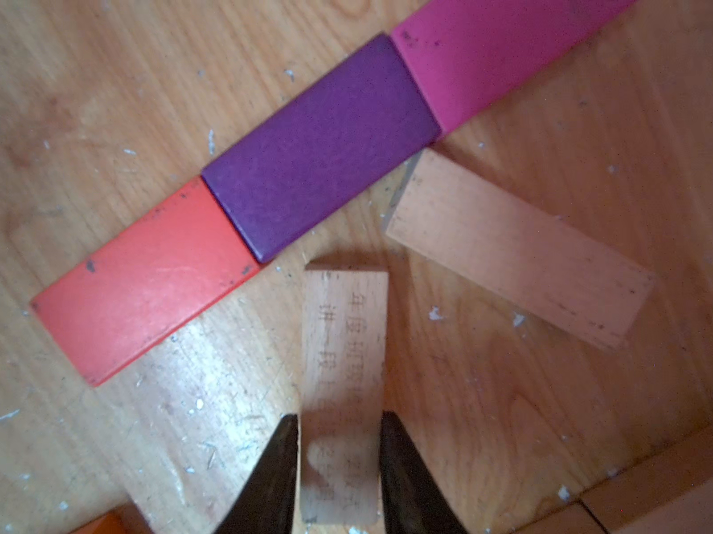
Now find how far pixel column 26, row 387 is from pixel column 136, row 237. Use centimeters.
7.4 centimeters
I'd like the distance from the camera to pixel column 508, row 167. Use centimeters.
9.6 centimeters
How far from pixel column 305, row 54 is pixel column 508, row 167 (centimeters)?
7.0 centimeters
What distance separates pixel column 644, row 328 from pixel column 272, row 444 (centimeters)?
12.4 centimeters
